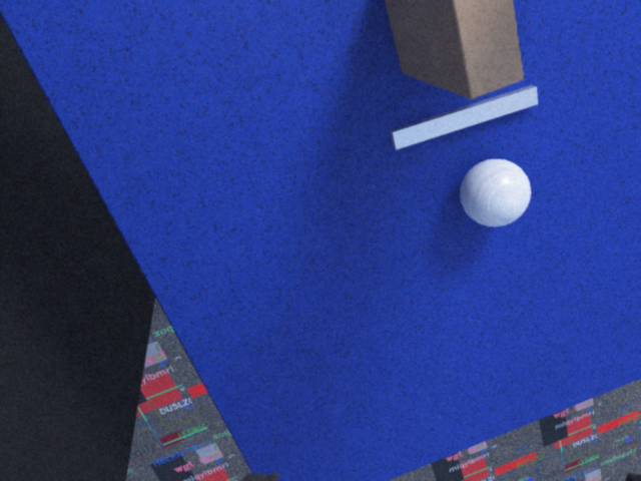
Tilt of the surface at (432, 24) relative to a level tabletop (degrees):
90
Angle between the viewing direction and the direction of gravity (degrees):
27
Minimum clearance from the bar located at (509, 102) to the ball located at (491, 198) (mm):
32
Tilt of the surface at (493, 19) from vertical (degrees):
90
